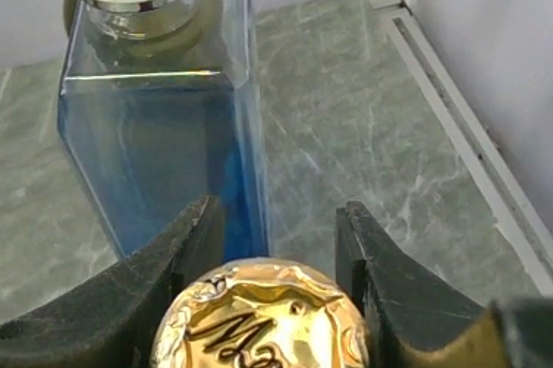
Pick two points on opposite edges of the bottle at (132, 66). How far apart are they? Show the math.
Actual size: about 5.2 cm
Edges: (63, 72), (254, 58)
Apparent size = sqrt((254 - 63)^2 + (72 - 58)^2) = 192 px
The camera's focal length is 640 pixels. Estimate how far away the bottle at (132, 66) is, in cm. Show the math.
Depth = focal length * actual size / apparent size = 640 * 5.2 / 192 = 17.3 cm
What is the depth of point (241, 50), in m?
0.18
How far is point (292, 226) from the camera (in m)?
0.45
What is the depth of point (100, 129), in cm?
17.9
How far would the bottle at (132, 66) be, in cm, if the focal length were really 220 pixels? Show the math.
Depth = focal length * actual size / apparent size = 220 * 5.2 / 192 = 6.0 cm
